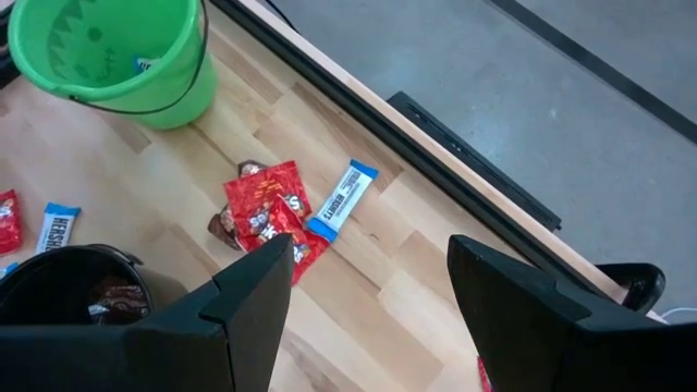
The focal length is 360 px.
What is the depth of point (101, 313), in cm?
35.9
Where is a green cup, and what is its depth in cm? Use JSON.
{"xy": [83, 41], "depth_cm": 37.3}
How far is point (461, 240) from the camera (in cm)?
10.0
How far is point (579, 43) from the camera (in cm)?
141.9
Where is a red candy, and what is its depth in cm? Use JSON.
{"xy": [253, 191], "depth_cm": 38.5}
